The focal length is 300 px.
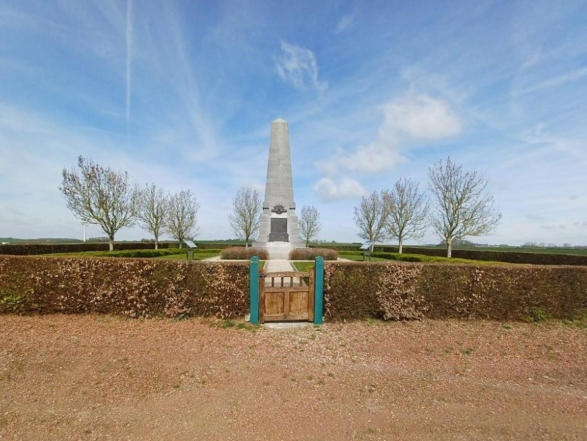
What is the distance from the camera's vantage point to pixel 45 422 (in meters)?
3.23

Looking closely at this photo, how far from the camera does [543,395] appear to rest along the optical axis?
4146 millimetres

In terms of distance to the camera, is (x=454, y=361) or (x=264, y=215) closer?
(x=454, y=361)

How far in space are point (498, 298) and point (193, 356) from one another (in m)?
7.39

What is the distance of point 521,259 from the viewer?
21.4m

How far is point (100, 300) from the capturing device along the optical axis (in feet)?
23.7

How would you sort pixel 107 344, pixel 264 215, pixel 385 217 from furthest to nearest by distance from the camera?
pixel 385 217, pixel 264 215, pixel 107 344

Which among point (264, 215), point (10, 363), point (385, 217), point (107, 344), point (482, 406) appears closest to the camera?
point (482, 406)

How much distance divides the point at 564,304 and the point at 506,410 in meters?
5.97

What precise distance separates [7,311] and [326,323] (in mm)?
7961

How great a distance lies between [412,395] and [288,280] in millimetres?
7593

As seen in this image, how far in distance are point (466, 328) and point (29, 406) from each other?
7.98 m

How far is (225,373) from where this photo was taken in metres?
4.50

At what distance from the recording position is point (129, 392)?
3866mm

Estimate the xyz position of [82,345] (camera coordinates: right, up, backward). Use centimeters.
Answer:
(-394, -233, -543)

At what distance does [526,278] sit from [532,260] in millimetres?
16315

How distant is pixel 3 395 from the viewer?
12.2 ft

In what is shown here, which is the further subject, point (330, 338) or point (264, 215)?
point (264, 215)

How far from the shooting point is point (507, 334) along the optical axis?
21.9 feet

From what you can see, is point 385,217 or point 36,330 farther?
point 385,217

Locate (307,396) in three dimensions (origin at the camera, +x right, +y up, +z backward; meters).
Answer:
(0.18, -2.34, -3.93)

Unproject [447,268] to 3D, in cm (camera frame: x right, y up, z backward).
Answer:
(391, -122, -760)

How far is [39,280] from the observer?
7.25 m
